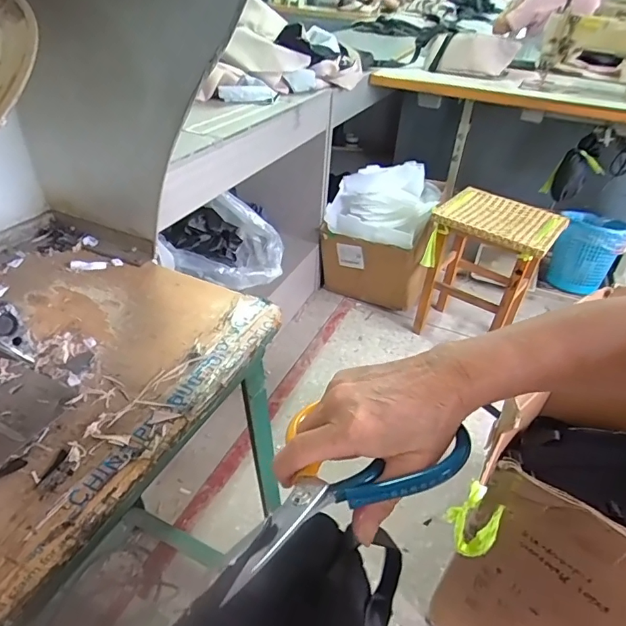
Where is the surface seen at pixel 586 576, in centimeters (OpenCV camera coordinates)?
(34.0, 32.8, 58.0)

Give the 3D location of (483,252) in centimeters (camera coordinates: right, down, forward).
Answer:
(73.6, -25.9, 200.9)

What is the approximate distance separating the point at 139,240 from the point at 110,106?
6.12 inches

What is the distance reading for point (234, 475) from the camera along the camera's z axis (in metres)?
1.225

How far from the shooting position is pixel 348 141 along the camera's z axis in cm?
271.2

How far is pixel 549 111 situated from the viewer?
1.552 metres

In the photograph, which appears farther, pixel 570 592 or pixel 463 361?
pixel 570 592

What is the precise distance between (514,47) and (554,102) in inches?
18.12

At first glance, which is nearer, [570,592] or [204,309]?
[204,309]

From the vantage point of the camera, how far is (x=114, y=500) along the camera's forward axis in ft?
1.045

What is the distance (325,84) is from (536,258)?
0.823 meters

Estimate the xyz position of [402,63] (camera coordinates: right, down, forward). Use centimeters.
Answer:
(34.7, -96.4, 180.1)

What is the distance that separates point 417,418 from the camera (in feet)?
0.911

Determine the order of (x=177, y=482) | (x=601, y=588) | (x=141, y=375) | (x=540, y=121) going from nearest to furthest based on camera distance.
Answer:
(x=141, y=375) < (x=601, y=588) < (x=177, y=482) < (x=540, y=121)

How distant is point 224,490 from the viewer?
118.4cm

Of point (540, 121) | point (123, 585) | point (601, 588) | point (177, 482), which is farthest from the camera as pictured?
point (540, 121)

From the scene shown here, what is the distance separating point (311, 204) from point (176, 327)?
1368 millimetres

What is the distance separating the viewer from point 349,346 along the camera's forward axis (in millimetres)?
1689

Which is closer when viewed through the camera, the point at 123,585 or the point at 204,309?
the point at 204,309

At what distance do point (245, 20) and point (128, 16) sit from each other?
1145 mm

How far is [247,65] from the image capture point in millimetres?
1300

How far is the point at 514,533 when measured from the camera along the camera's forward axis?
64.8cm

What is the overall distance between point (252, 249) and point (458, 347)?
1.102 m
